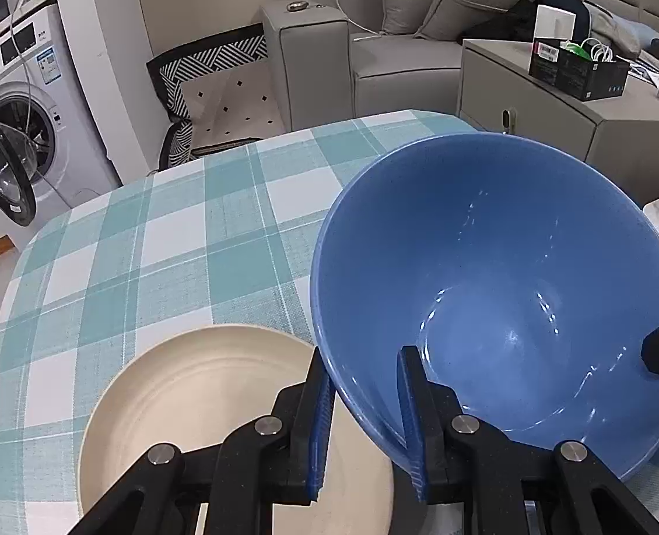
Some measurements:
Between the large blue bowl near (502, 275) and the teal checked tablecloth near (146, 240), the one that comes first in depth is the large blue bowl.
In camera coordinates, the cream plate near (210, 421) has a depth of 216 millimetres.
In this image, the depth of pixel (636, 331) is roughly 125 millimetres.
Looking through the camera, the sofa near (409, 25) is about 1149 millimetres away.
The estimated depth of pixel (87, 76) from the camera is 834 millimetres.
